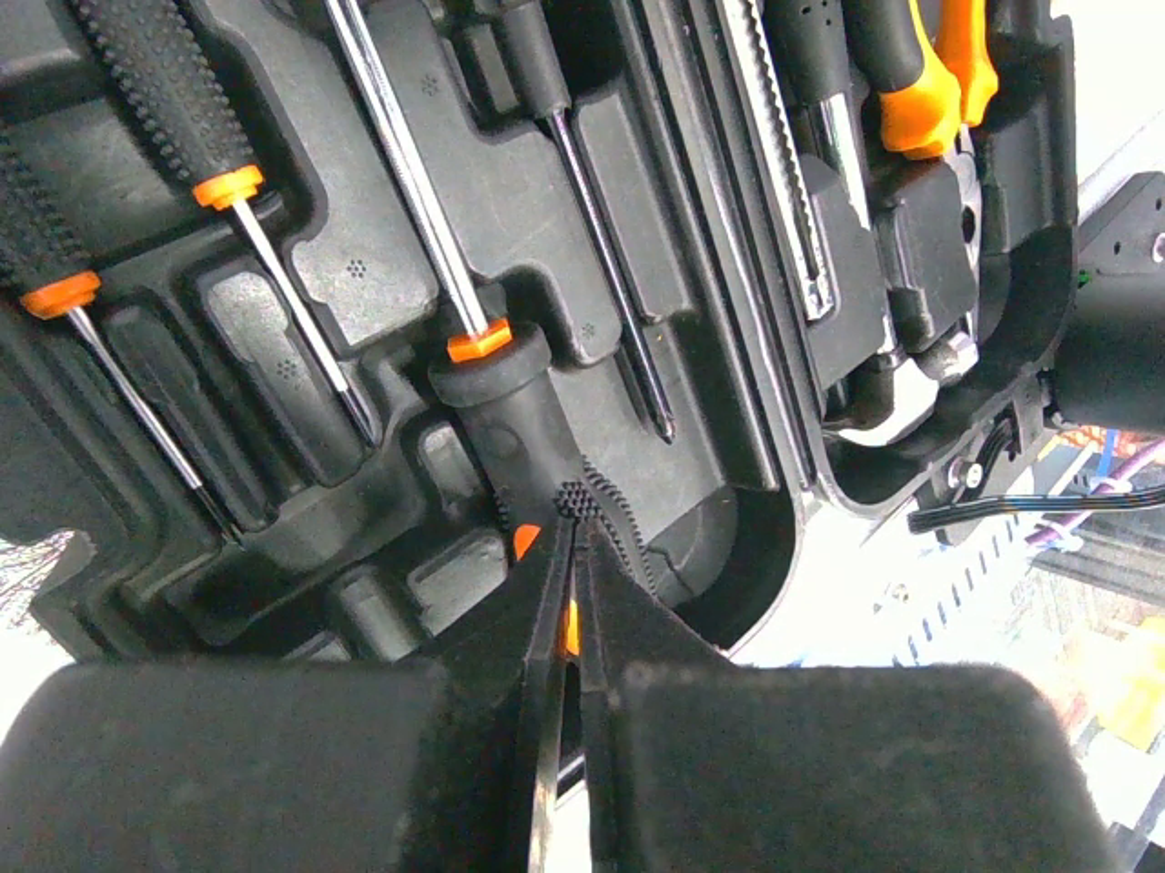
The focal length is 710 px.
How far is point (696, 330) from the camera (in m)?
0.172
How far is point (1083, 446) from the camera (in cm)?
34.3
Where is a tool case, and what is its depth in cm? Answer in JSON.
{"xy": [377, 544], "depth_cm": 14.1}
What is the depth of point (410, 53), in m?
0.125
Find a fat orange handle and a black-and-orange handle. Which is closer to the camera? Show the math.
Fat orange handle: pixel (960, 46), depth: about 20.5 cm
Black-and-orange handle: pixel (142, 40), depth: about 10.4 cm
Compare the depths: 10.4 < 20.5
Closer to the camera: black-and-orange handle
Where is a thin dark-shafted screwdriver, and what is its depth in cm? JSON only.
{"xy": [46, 271], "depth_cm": 10.3}
